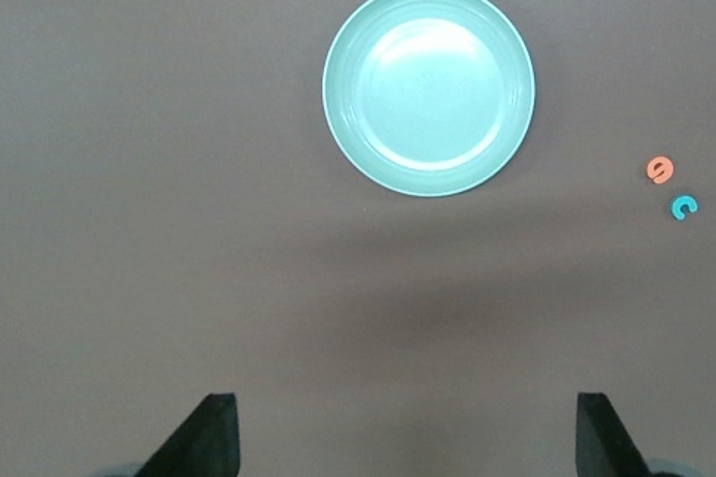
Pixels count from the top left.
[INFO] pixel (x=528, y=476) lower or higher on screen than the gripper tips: lower
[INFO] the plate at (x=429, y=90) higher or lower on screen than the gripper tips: higher
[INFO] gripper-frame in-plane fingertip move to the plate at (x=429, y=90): 5 mm to the left and 123 mm up
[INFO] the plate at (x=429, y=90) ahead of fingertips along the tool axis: 399 mm
